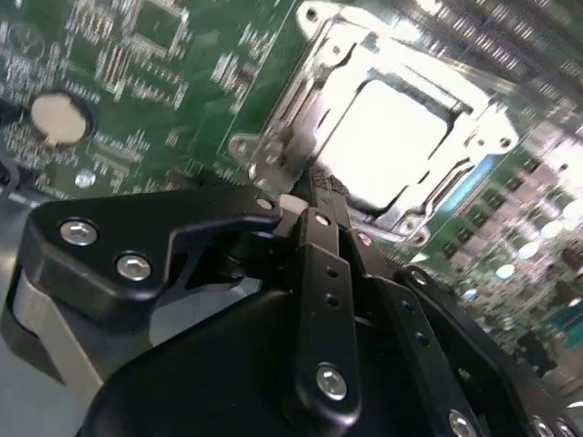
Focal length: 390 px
Estimate the distance between the camera and the cover located at column 319, row 41. Answer in inches. Answer in a sentence.
The depth is 5.3 inches.
Along the viewing direction, how far away is the thin metal lever located at column 296, row 110 in inches? Tell me briefly.
5.8 inches, roughly.
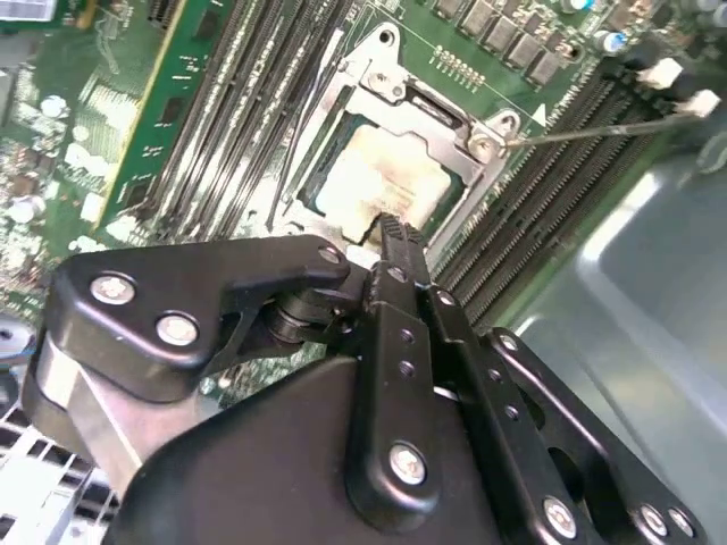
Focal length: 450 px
Estimate the distance between the camera and the cpu cover located at column 437, row 124. Answer in inches. Answer in a sentence.
The depth is 6.6 inches.
Along the viewing direction, how far away is the surface at column 529, row 80 in inches? Tell me briefly.
6.5 inches, roughly.
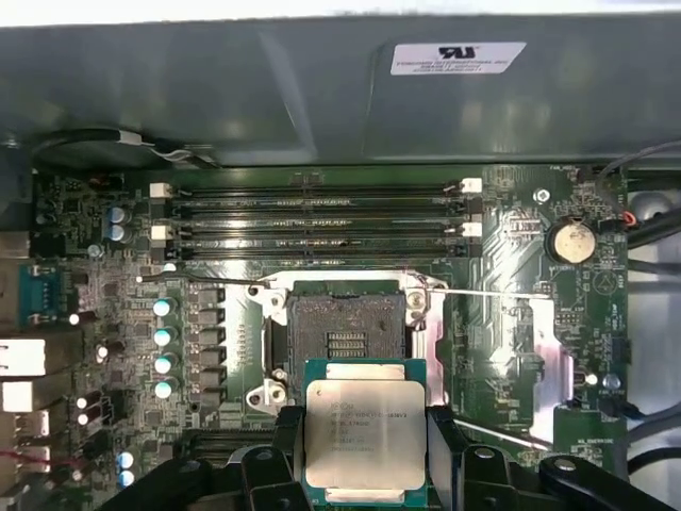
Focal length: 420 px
Estimate the distance between the camera and the cpu located at column 364, row 431. Answer in inches. Answer in a sentence.
The depth is 5.9 inches.
Along the viewing direction, how far away is the surface at column 179, row 330 in inches? Tell me briefly.
8.5 inches, roughly.
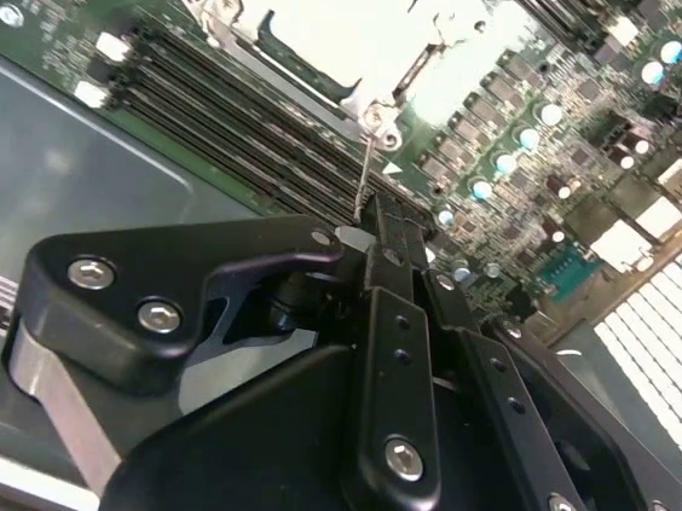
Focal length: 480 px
Estimate the distance between the camera and the surface at column 506, row 282. Answer in inches. Answer in a sentence.
The depth is 9.5 inches.
Along the viewing direction, how far away is the thin silver metal cpu cover located at column 449, row 24 in inches? Tell me briefly.
7.0 inches, roughly.
